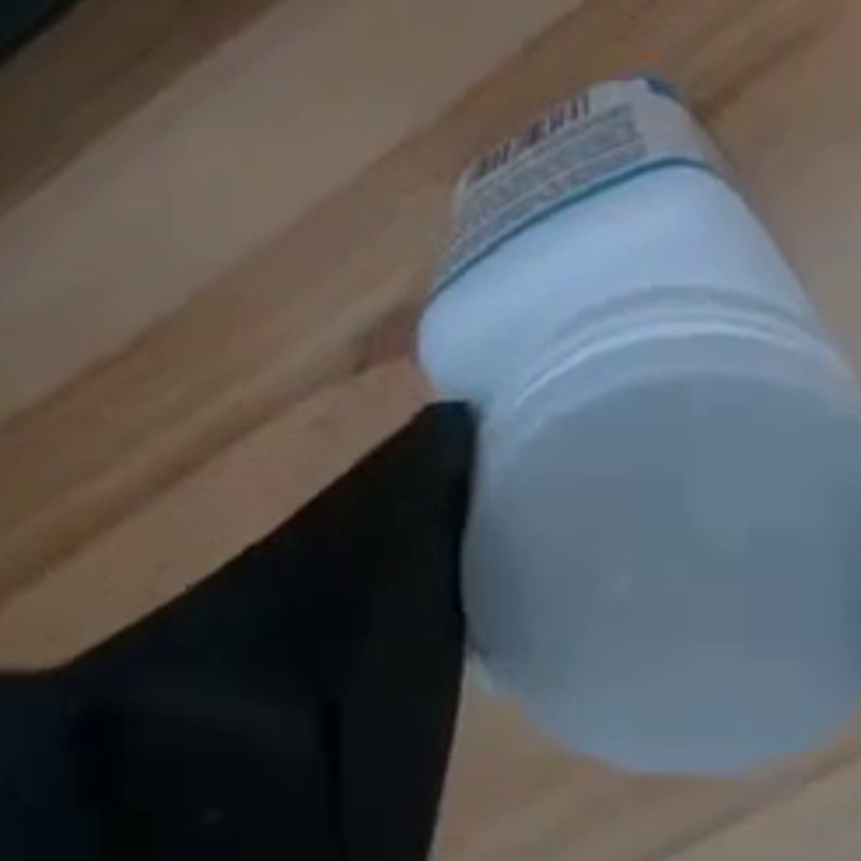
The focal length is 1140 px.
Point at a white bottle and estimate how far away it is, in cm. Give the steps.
Location: (666, 456)
Endpoints: (463, 566), (832, 338)
Span in the image = sqrt((832 - 463)**2 + (566 - 338)**2) = 434 px
True span ~ 3.5 cm
Distance = focal length * true span / span in the image = 1140 * 3.5 / 434 = 9.2 cm
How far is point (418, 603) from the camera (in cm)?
7.8
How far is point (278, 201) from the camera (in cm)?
16.7
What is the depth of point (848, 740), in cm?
20.2
